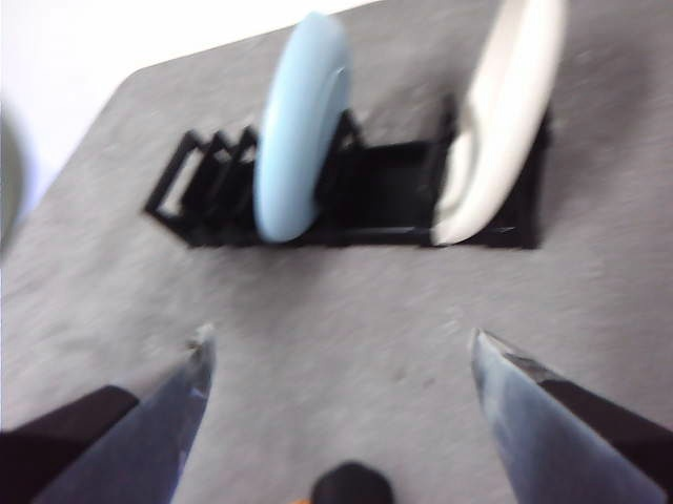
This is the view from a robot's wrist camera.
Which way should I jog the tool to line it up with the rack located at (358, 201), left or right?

right

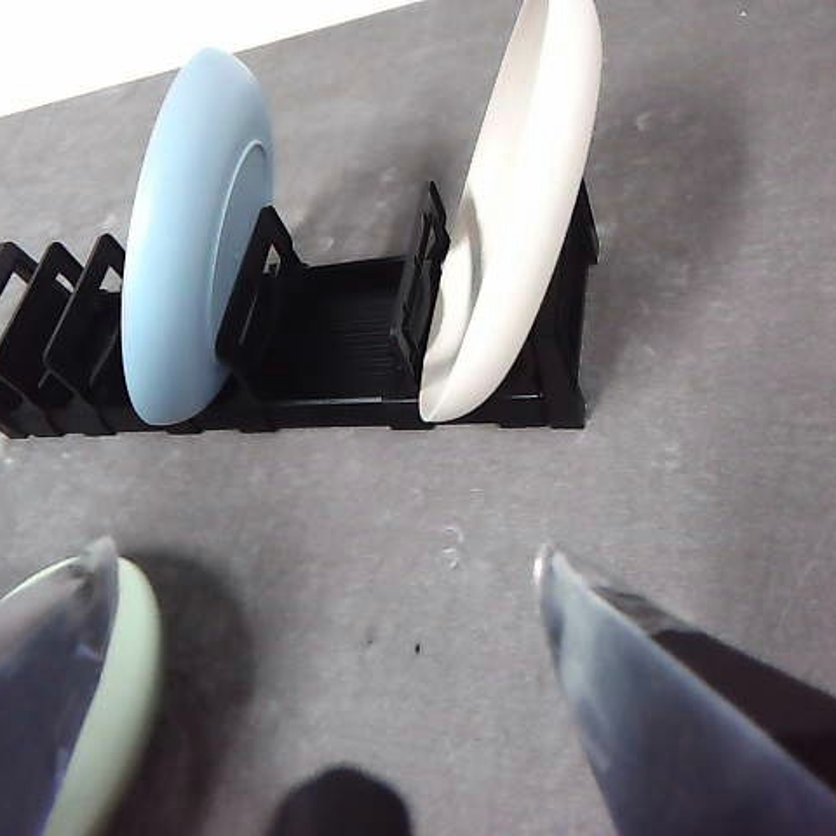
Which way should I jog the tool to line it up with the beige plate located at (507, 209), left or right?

right

